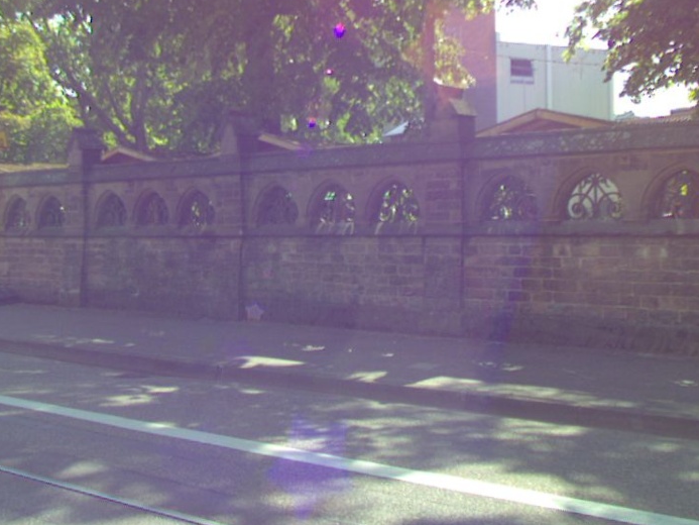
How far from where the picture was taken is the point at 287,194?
13427 millimetres

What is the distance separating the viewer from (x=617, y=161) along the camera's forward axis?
10.5 metres

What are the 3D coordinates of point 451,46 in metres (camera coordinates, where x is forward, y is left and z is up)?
(24.26, -2.40, 5.05)

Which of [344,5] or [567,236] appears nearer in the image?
[567,236]

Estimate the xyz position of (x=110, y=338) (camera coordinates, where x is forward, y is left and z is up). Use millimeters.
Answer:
(13112, 3162, -974)

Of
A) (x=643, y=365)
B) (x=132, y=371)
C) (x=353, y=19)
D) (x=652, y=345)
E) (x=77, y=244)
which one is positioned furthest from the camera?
(x=353, y=19)

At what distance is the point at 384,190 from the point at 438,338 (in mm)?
1999

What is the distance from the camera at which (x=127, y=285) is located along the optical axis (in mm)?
15253

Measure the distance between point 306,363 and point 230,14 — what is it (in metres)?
12.6

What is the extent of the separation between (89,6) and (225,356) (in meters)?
9.50

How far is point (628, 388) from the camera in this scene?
8.85m

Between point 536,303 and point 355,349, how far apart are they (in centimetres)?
203

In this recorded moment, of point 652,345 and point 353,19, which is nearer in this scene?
point 652,345

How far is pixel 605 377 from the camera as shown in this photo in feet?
30.2

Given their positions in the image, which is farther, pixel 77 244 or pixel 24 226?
pixel 24 226

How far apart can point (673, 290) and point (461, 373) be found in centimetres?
230

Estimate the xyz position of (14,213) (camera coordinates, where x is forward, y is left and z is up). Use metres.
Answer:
(17.36, 5.93, 0.84)

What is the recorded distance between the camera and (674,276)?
10252 mm

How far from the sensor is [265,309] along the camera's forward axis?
1349 centimetres

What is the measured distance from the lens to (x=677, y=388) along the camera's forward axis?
28.5 feet

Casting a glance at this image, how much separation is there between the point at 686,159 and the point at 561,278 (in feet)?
5.81

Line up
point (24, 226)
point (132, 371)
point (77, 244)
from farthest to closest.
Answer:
point (24, 226) > point (77, 244) > point (132, 371)

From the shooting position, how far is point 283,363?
1058 cm
